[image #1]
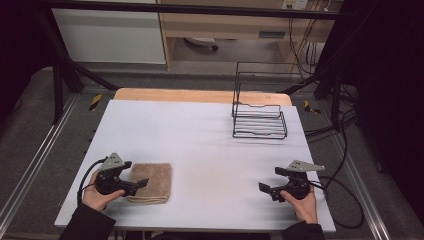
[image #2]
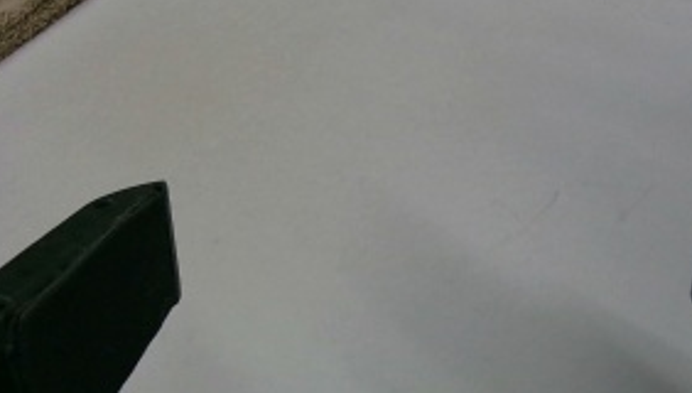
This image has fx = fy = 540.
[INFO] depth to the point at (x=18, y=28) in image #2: 0.308 m.
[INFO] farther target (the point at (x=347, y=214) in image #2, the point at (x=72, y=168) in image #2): The point at (x=72, y=168) in image #2.
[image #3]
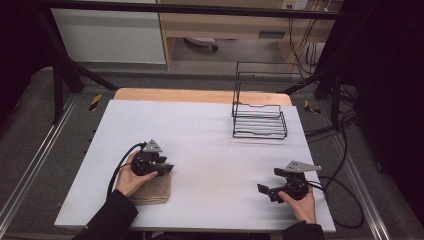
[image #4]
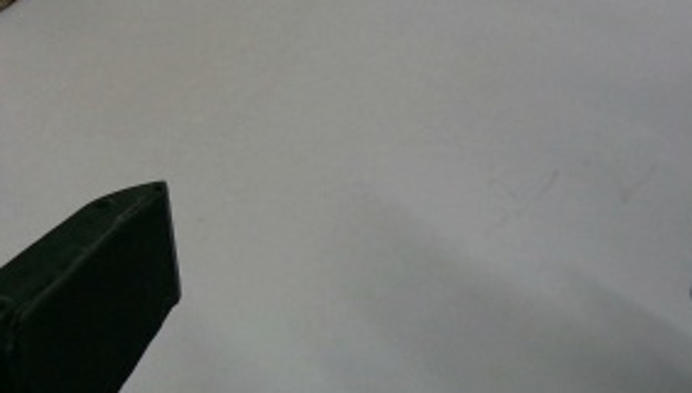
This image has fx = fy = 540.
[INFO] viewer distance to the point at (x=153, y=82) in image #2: 0.248 m.
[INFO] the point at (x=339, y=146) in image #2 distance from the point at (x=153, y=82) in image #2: 0.110 m.
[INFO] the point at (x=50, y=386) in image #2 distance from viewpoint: 0.065 m.
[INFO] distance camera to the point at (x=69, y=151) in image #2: 0.237 m.
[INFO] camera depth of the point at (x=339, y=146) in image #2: 0.189 m.
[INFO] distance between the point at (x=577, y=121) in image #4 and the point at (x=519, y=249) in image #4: 0.045 m.
